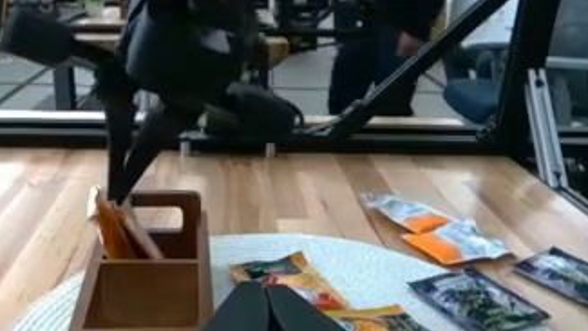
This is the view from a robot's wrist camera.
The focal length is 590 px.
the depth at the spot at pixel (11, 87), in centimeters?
That's 335.1 centimeters.

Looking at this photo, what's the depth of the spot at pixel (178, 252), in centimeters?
Close to 44.1 centimeters.

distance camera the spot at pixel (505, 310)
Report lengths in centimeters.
It's roughly 42.6 centimeters from the lens.

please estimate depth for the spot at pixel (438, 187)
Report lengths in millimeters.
Depth: 661 millimeters.

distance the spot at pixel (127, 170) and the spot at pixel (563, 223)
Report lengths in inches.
Straight line: 16.7 inches.

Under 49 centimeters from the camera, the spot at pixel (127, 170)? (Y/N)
Y.

